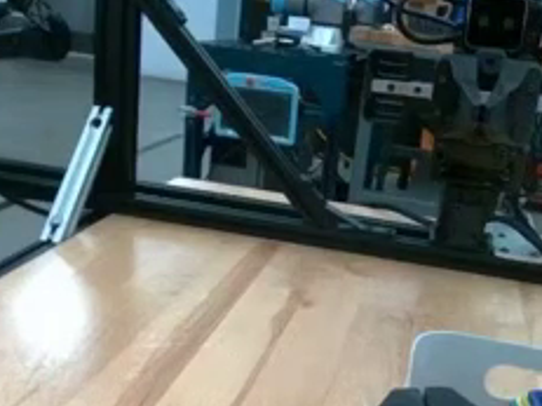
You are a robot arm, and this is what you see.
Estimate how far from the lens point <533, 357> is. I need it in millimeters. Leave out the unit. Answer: 370
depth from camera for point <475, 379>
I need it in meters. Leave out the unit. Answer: 0.376
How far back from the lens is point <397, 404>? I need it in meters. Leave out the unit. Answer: 0.095
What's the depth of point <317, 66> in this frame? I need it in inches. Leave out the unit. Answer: 103.4
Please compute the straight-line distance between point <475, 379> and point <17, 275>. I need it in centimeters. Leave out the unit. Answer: 38.9
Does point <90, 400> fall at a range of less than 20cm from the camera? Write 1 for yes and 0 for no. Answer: 0
